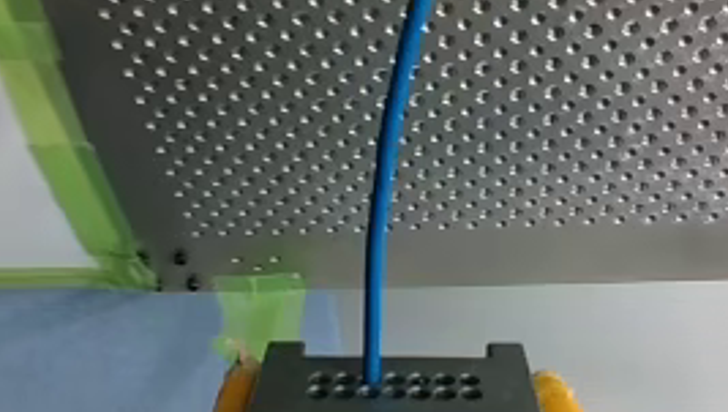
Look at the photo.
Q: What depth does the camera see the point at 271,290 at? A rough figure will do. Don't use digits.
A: Sixty-four centimetres.
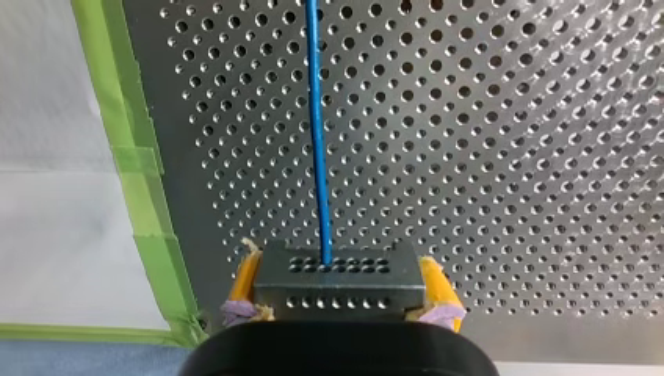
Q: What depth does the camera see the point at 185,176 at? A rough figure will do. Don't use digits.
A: Forty-one centimetres.
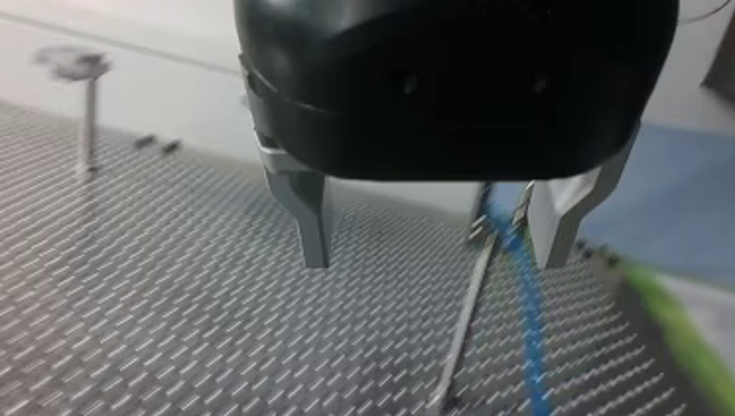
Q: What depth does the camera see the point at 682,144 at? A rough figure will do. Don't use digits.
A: One hundred eight centimetres.
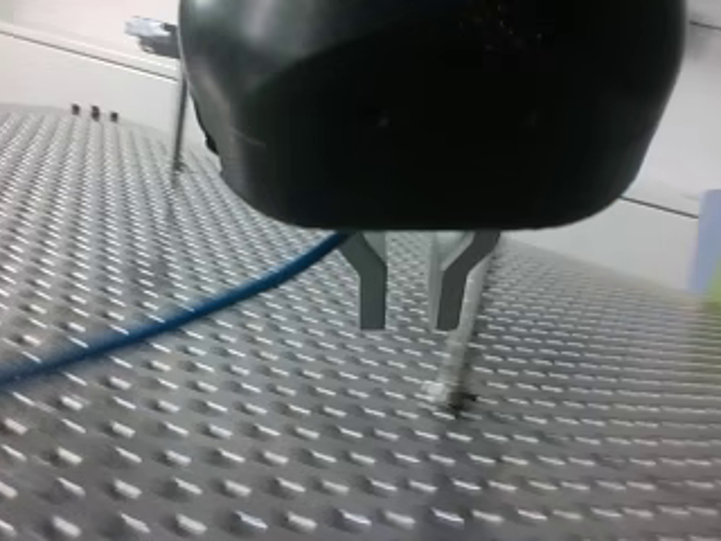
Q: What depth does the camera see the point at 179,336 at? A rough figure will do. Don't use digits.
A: Twenty-seven centimetres.
